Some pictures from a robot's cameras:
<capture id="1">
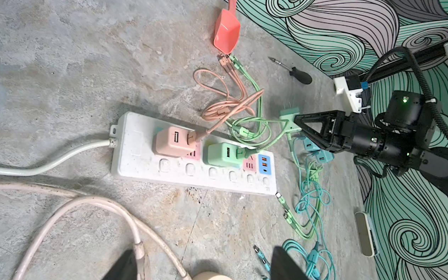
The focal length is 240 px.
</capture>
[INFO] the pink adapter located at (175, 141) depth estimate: 28 cm
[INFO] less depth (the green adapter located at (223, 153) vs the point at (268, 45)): The green adapter located at (223, 153)
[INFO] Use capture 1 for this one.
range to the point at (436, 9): 64 cm
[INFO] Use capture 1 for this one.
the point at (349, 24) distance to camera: 68 cm
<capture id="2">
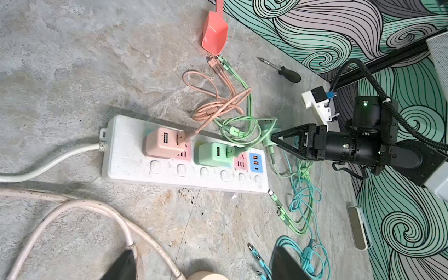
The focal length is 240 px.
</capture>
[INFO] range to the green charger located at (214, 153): 33 cm
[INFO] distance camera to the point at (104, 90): 32 cm
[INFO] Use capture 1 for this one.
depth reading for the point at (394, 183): 80 cm
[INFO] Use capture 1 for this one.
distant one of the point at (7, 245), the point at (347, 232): The point at (347, 232)
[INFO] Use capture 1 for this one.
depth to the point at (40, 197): 24 cm
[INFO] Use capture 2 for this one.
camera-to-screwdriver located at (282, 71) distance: 68 cm
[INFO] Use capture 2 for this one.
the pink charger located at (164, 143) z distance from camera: 28 cm
